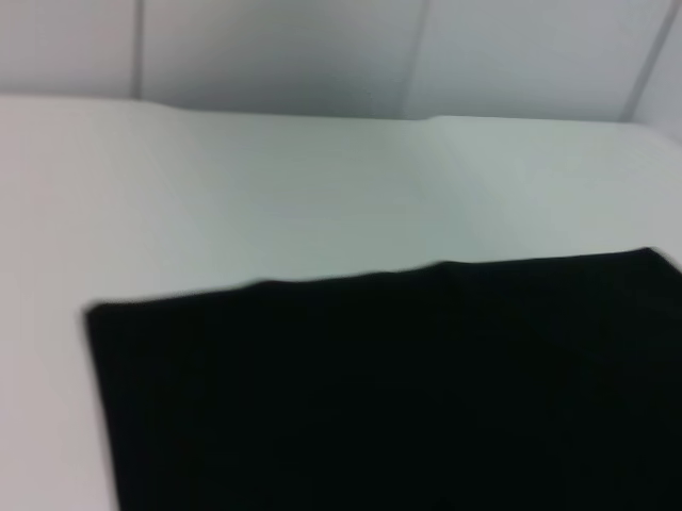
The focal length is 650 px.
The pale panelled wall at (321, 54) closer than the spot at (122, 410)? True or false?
False

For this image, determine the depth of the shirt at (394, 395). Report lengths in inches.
About 15.7 in from the camera.

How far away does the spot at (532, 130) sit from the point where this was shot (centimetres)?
Around 91.2 cm.

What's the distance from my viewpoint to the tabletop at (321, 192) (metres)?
The tabletop at (321, 192) sits about 0.629 m away.

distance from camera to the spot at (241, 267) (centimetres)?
About 49.2 cm from the camera.

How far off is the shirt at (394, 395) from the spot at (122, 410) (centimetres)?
About 15.9 cm, straight-line.

